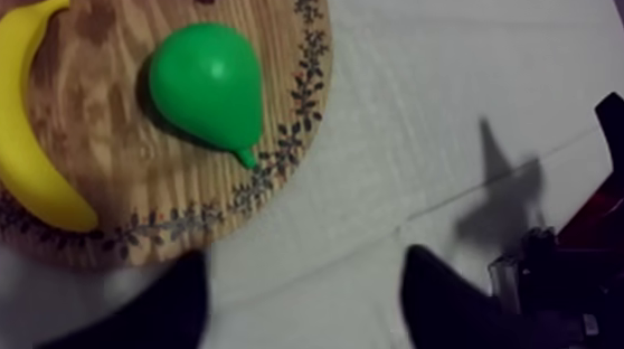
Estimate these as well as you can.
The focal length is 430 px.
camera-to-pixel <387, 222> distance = 36.6 cm
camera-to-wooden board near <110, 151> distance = 26.0 cm
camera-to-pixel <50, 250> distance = 22.8 cm
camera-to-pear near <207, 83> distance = 23.8 cm
